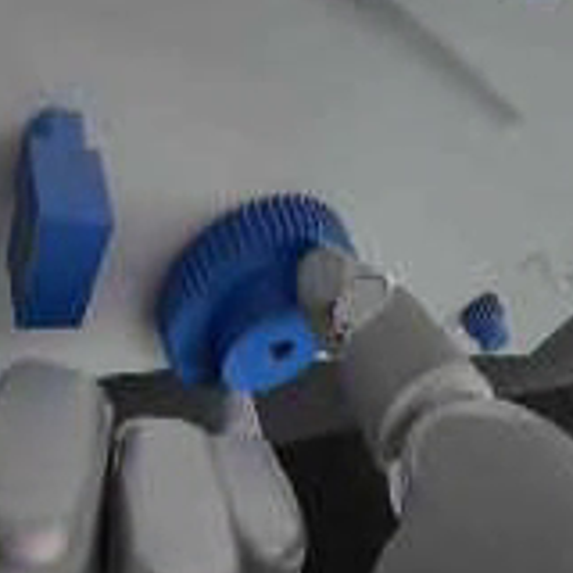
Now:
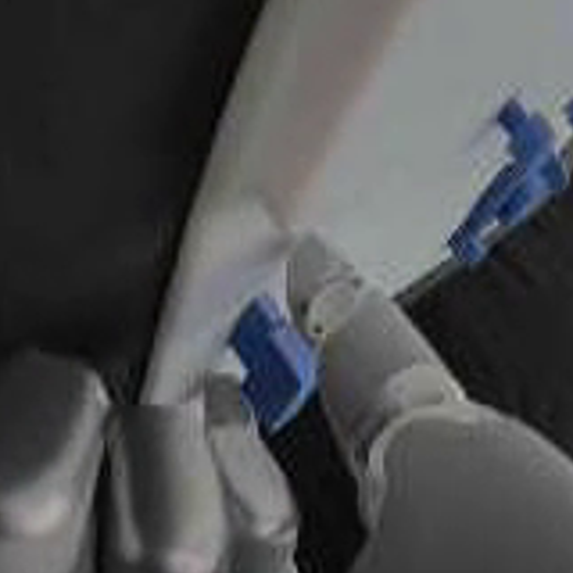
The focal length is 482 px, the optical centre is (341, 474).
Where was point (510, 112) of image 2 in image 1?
out of view
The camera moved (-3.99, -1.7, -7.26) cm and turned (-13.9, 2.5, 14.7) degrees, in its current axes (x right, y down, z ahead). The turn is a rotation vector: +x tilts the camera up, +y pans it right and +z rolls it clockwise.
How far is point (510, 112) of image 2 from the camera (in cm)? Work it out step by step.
Same point in image 1: out of view, so can't triangulate
Depth ≈ 10.7 cm
